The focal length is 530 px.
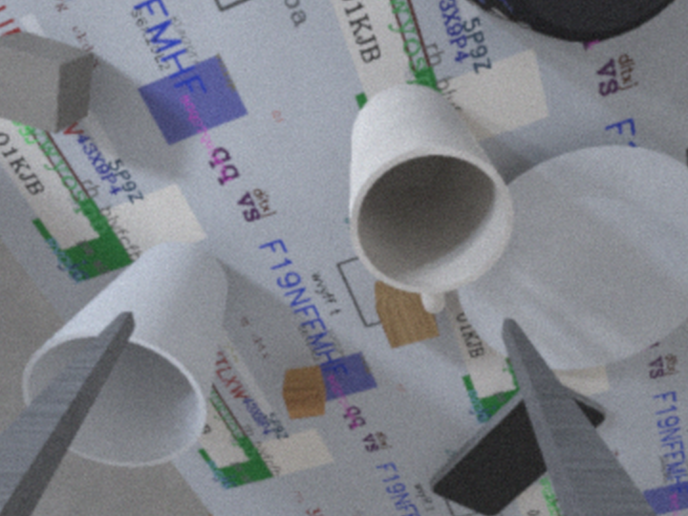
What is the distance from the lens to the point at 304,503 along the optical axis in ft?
1.563

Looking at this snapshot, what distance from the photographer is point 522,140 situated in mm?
309

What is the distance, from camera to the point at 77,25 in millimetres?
282

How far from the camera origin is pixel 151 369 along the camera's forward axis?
338 mm

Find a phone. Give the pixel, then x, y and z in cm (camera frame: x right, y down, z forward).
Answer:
(501, 459), at (12.6, 16.0, 43.2)

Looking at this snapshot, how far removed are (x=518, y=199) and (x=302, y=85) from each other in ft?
0.473

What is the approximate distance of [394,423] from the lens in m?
0.426

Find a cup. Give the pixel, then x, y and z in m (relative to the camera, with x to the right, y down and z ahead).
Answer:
[142, 381], at (-0.123, 0.075, 0.330)

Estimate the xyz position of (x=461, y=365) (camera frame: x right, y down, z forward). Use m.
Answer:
(0.087, 0.079, 0.395)

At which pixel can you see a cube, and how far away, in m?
(304, 392), 0.378 m

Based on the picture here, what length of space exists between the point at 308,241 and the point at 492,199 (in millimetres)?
146

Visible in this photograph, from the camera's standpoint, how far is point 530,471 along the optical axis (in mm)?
438

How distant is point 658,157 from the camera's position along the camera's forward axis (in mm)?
297

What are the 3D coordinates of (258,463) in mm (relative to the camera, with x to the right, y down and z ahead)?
(-70, 170, 452)

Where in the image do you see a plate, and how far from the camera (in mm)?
(601, 257), 342 mm

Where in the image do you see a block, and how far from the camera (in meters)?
[404,316], 0.334 meters

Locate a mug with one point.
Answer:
[427,197]

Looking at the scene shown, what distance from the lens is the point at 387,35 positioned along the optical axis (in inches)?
11.06
